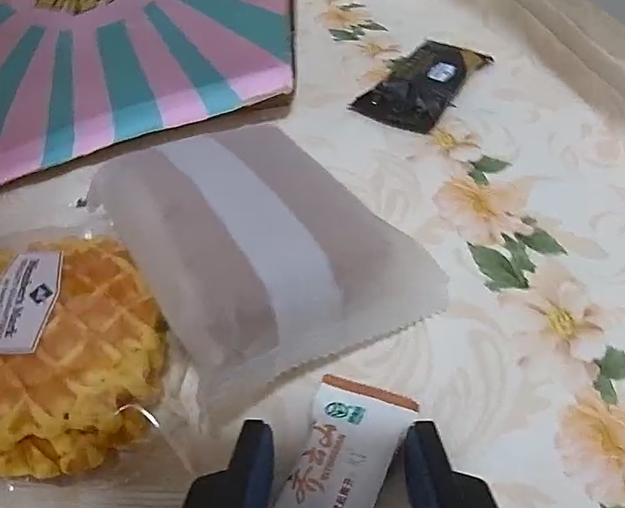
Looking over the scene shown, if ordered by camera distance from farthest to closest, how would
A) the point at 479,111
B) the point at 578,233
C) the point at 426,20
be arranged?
the point at 426,20 > the point at 479,111 > the point at 578,233

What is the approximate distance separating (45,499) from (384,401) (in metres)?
0.101

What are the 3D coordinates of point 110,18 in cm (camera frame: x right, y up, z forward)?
(-8.1, 9.7, 16.9)

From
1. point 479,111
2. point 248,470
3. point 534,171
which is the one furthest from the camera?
point 479,111

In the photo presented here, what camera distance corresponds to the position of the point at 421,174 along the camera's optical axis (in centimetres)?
19.1

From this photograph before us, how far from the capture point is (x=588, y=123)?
21.8cm

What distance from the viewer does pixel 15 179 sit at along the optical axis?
0.209m

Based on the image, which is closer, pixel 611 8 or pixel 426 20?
pixel 426 20

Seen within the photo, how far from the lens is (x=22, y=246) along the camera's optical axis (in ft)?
0.586

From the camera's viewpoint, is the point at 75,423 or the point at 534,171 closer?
the point at 75,423

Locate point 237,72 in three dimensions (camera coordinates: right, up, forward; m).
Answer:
(-0.034, 0.082, 0.208)

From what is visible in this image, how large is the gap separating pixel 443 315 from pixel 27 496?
13.8 cm

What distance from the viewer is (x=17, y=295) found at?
0.413 feet

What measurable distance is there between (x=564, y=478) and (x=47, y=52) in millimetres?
237

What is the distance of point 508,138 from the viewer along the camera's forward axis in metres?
0.208

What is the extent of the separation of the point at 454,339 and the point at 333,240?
0.166ft

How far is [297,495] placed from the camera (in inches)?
4.34

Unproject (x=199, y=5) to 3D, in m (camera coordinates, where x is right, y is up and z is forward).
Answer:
(-0.046, 0.102, 0.177)

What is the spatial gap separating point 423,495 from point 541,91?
0.753 feet

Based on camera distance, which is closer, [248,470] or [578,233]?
[248,470]

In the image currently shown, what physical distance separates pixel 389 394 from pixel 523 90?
0.630 ft

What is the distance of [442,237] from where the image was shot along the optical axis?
168 millimetres

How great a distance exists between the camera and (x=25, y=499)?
110mm
